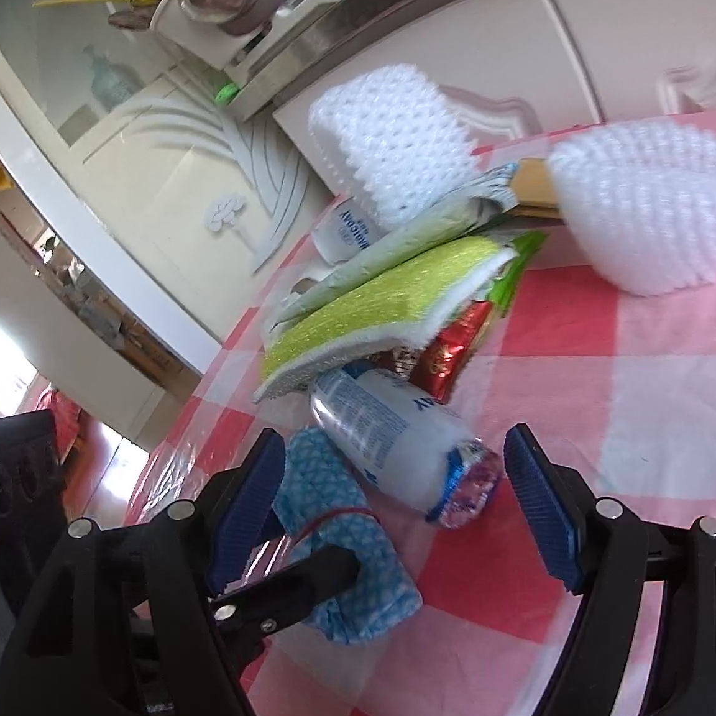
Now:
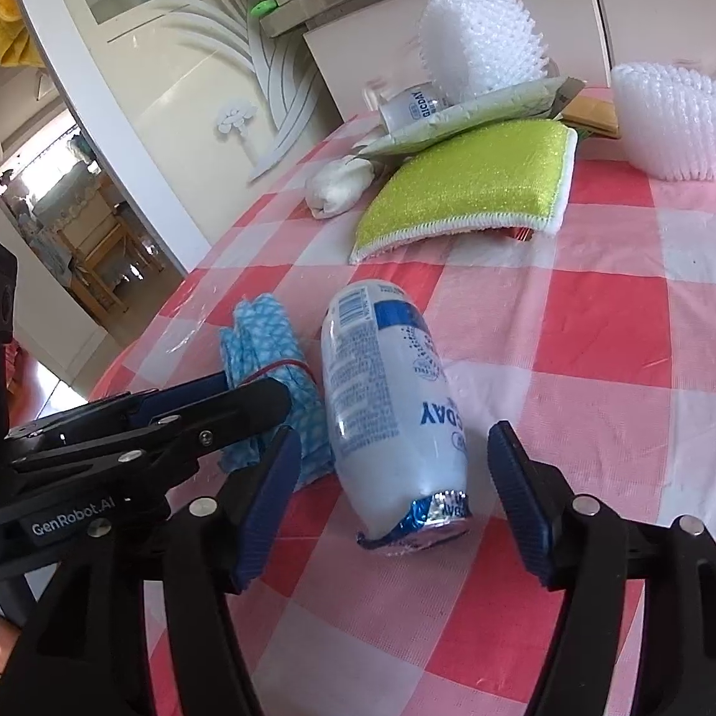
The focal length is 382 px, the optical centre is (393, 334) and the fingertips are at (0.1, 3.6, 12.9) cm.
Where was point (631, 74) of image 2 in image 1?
[569, 167]
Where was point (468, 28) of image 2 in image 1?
[350, 145]
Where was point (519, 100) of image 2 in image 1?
[418, 240]
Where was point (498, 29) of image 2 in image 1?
[390, 130]
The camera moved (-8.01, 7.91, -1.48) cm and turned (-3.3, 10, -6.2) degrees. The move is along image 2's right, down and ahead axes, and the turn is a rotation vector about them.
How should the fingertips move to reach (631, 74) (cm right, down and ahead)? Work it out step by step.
Match in image 1: (569, 167)
Lens distortion: too large to triangulate
Estimated depth ~ 14.1 cm
Right of the camera ~ 13.0 cm
Down from the camera ~ -14.2 cm
From the fingertips = (right, down, depth) - fingertips = (13.0, -14.2, 14.1) - (0.1, 3.6, 12.9) = (12.9, -17.8, 1.2) cm
Between the fingers? no
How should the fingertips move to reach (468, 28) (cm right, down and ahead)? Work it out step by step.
Match in image 1: (350, 145)
Lens distortion: too large to triangulate
Estimated depth ~ 16.5 cm
Right of the camera ~ 4.3 cm
Down from the camera ~ -17.7 cm
From the fingertips = (right, down, depth) - fingertips = (4.3, -17.7, 16.5) - (0.1, 3.6, 12.9) = (4.2, -21.3, 3.6) cm
Between the fingers? no
